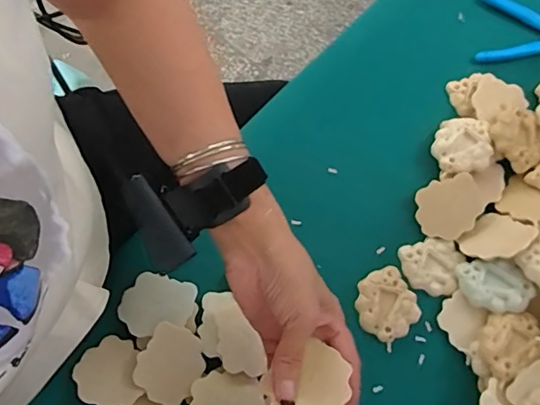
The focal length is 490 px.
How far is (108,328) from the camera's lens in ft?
1.415

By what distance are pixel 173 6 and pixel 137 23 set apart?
0.090ft

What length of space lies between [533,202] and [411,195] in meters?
0.113

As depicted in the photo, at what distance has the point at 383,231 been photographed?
0.490m

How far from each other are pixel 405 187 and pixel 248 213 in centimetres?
22.8

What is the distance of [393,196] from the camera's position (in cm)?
50.0

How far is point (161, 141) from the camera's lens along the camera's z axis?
34.4 cm

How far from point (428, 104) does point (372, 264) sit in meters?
0.193

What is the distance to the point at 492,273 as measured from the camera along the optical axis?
1.520 feet

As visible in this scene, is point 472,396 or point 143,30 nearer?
point 143,30

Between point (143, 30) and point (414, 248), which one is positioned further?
point (414, 248)

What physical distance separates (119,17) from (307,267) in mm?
204

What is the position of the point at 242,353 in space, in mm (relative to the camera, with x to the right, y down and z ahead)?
(-24, 131, 422)

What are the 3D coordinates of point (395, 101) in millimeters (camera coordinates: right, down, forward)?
(137, -110, 543)

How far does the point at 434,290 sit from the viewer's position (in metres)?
0.468

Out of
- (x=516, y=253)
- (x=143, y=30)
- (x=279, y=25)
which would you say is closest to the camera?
(x=143, y=30)

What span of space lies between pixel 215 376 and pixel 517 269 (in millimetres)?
289

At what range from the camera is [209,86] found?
33.0 centimetres

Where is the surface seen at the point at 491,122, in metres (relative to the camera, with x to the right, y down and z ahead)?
(0.227, -0.082, 0.512)

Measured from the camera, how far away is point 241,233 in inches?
13.29

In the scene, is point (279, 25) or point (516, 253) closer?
point (516, 253)

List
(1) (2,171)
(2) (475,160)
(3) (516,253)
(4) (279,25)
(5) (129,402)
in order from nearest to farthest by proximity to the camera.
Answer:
(1) (2,171), (5) (129,402), (3) (516,253), (2) (475,160), (4) (279,25)

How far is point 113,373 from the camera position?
41.5 centimetres
